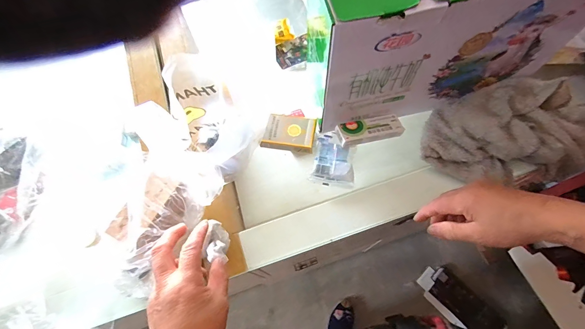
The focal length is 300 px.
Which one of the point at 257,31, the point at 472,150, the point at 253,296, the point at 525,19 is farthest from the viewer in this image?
the point at 253,296

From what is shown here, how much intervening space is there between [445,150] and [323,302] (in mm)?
998

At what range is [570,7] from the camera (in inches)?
14.13

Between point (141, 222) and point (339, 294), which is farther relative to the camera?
point (339, 294)

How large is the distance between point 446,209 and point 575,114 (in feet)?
1.025

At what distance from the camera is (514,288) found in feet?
3.767

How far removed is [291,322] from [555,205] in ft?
3.622

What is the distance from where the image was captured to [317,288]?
1.266m

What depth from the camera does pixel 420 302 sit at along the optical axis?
122.3cm

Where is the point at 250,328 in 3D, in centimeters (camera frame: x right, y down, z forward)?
(-16.2, 63.1, 114.3)

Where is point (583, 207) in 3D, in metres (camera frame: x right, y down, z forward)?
(0.286, 0.043, 0.292)

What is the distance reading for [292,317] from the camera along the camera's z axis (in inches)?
47.19

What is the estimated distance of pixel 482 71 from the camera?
0.452 metres

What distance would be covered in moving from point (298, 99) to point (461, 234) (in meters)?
0.457

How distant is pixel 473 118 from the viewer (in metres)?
0.451

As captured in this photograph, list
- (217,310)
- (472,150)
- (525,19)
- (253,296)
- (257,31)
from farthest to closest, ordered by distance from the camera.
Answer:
(253,296) → (257,31) → (472,150) → (525,19) → (217,310)

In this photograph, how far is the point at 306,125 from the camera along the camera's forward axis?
48.8 cm

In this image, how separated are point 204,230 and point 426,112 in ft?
1.336

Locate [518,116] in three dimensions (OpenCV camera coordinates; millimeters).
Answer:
(344, -74, 452)

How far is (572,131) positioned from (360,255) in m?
0.951

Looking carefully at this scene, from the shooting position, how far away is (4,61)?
1.075m

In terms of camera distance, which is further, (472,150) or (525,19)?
(472,150)

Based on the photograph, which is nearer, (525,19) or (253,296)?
(525,19)
